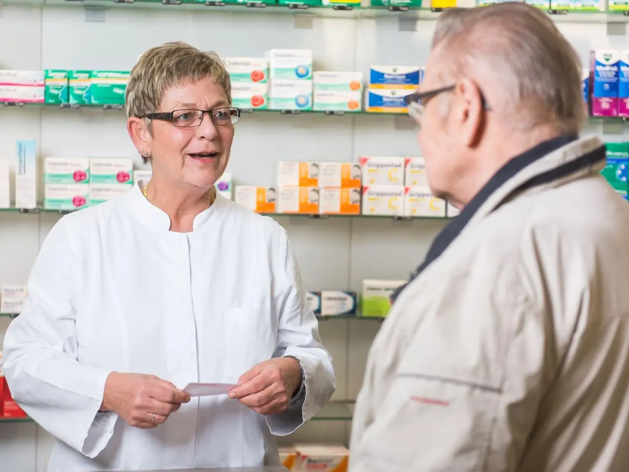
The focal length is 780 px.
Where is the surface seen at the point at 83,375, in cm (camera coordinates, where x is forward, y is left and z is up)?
(184, 55, -34)

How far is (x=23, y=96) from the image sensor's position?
3.22 m

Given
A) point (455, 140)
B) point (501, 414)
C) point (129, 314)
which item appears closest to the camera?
point (501, 414)

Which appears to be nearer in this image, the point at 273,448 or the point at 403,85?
the point at 273,448

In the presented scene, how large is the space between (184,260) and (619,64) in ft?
7.74

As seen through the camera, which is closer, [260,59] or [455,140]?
[455,140]

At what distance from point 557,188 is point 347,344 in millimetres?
2753

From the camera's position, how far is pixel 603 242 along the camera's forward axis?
0.93 m

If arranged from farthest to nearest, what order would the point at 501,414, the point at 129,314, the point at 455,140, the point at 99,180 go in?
the point at 99,180 → the point at 129,314 → the point at 455,140 → the point at 501,414

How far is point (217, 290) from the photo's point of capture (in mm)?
2078

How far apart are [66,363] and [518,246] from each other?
52.1 inches

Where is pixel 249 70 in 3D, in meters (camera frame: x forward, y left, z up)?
(3.31, 0.28, 0.71)

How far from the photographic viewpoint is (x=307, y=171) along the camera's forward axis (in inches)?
133

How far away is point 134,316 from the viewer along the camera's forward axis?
1988mm

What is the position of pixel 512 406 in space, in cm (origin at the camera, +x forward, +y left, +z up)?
(87, -22, -19)

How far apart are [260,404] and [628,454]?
1047mm

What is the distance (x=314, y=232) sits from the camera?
3.62m

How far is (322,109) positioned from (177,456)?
6.16 ft

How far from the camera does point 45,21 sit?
3381 millimetres

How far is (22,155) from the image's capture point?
3204mm

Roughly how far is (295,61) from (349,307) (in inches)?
43.4

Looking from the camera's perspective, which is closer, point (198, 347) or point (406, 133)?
point (198, 347)

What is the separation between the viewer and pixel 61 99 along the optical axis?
10.6 ft
